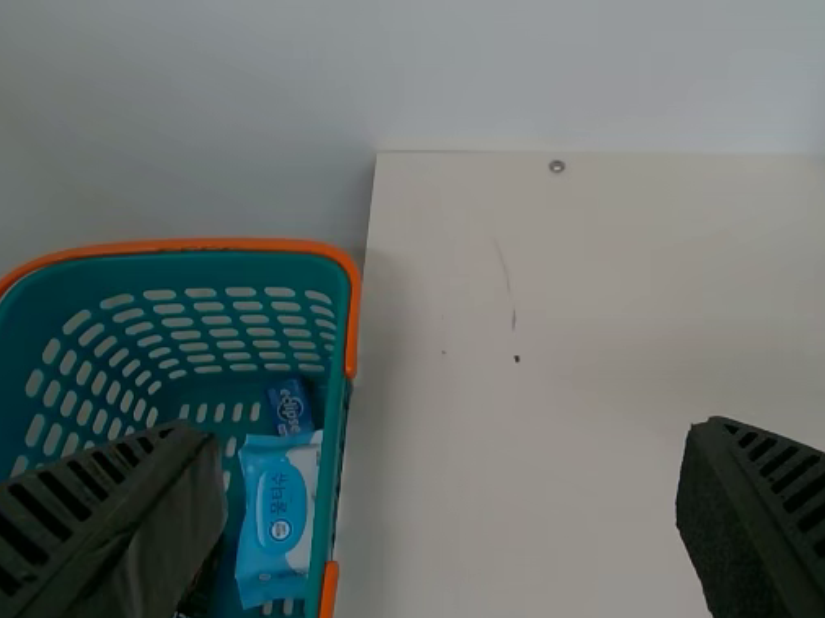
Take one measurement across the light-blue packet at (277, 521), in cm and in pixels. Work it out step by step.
Real span ≈ 13.9 cm
Edges: (274, 598), (281, 437)
Apparent span = √((281 - 274)² + (598 - 437)²) = 161 px
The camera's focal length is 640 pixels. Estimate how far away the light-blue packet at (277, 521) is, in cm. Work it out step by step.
Depth = focal length · real span / apparent span = 640 · 13.9 / 161 = 55.3 cm
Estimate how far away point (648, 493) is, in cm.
45.4
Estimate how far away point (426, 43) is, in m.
0.510
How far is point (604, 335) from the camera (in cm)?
51.3
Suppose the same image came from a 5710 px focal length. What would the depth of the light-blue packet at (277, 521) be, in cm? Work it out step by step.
Depth = focal length · real span / apparent span = 5710 · 13.9 / 161 = 493.0 cm
